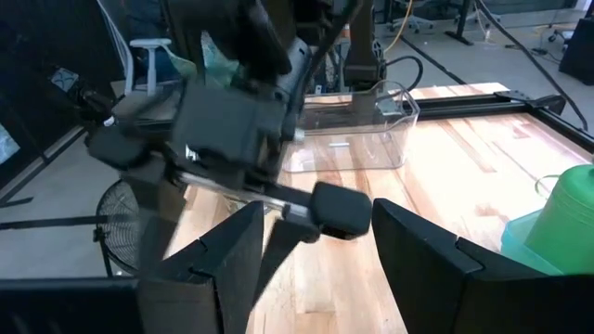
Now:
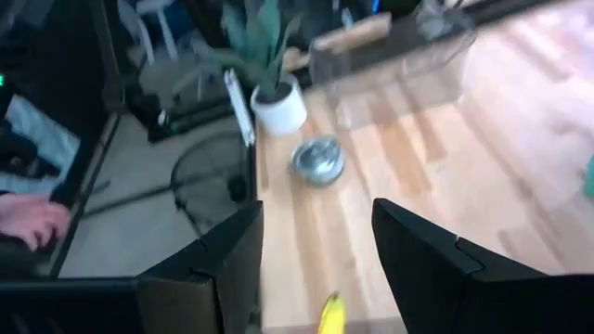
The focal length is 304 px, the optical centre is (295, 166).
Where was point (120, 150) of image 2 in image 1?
[60, 169]
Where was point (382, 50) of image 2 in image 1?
[341, 118]
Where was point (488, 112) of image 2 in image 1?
[423, 185]
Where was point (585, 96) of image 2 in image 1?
[505, 189]
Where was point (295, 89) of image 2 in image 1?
hidden
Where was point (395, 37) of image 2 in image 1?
[356, 106]
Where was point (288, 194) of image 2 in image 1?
[209, 219]
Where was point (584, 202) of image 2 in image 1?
hidden
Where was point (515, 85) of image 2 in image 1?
[449, 169]
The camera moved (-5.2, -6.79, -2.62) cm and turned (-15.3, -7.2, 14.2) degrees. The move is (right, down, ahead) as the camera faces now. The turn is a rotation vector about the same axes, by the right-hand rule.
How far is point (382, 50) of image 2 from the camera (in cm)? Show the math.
Same point in image 1: (341, 118)
Lens distortion: small
Without the rotation = (341, 118) rotated by (15.3, 7.2, -14.2) degrees = (361, 11)
Parallax in y = 11 - 50 = -39 px
Pixels from centre = 11 - 166 = -155 px
Depth = (focal length * move down - pixels from centre * move ahead) / parallax = (304 * (-6.79) - (-155) * (-2.62)) / (-39) = (-2064.16 - 406.1) / (-39) = -2470.26 / (-39) = 63.3 cm
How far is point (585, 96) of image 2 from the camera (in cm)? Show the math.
Same point in image 1: (505, 189)
Lens distortion: small
Without the rotation = (505, 189) rotated by (15.3, 7.2, -14.2) degrees = (566, 40)
Parallax in y = 40 - 96 = -56 px
Pixels from centre = 40 - 166 = -126 px
Depth = (focal length * move down - pixels from centre * move ahead) / parallax = (304 * (-6.79) - (-126) * (-2.62)) / (-56) = (-2064.16 - 330.12) / (-56) = -2394.28 / (-56) = 42.8 cm
